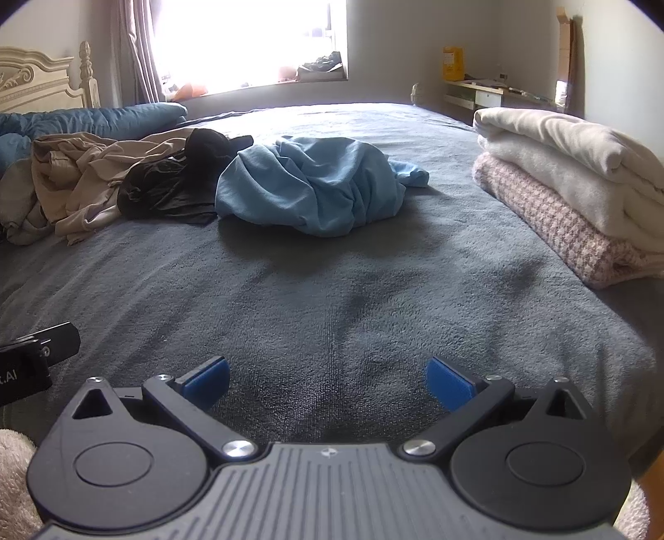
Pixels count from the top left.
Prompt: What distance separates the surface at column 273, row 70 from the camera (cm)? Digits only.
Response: 212

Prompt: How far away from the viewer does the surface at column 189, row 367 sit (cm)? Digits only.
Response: 20

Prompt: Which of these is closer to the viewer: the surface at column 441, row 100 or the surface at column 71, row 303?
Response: surface at column 71, row 303

